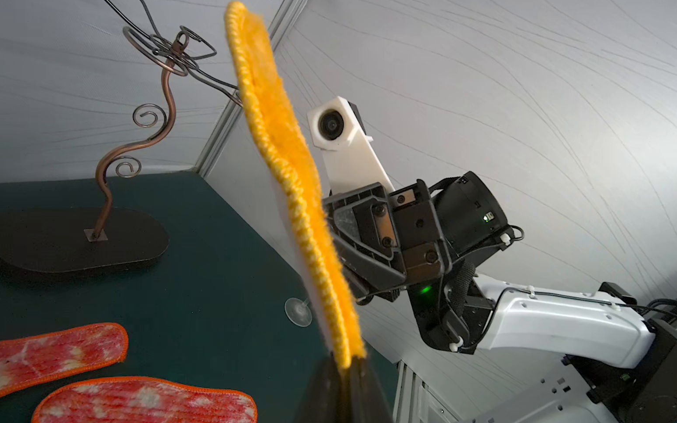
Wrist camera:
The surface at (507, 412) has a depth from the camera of 0.410 metres.
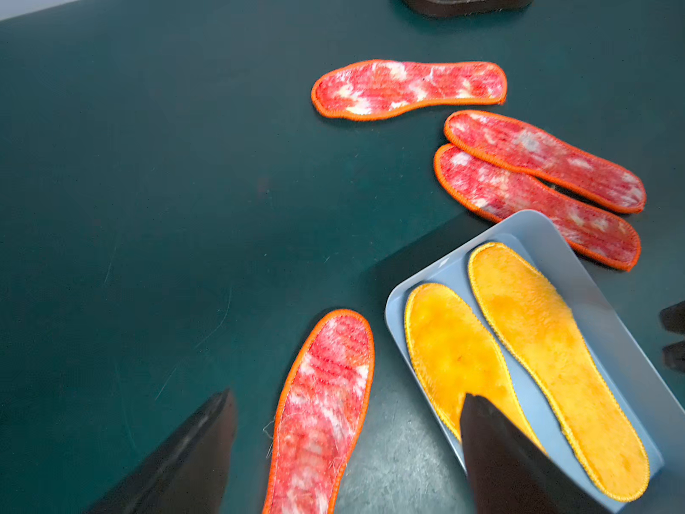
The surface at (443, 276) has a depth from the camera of 0.288 metres.
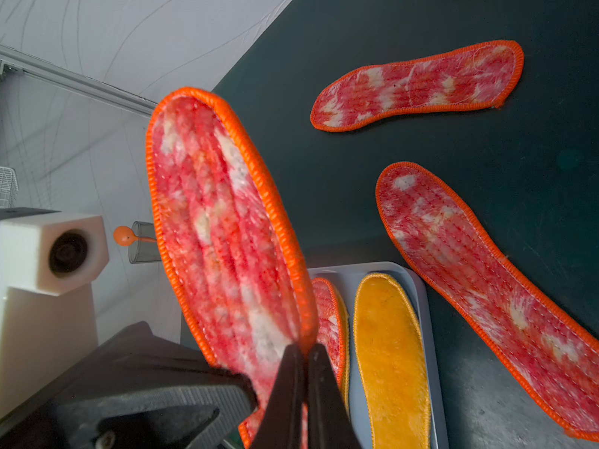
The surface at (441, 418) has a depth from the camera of 0.225 metres.
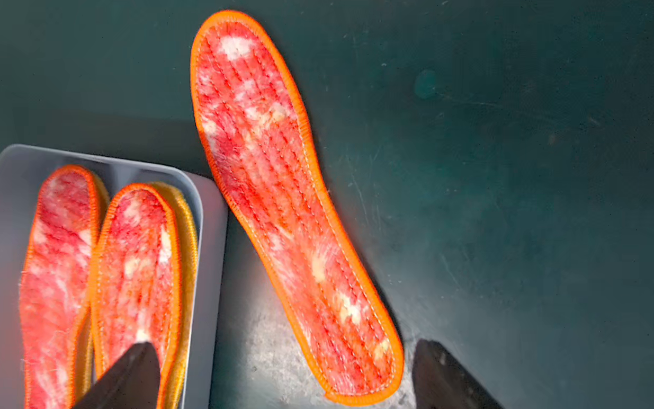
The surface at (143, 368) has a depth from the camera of 0.092 metres.
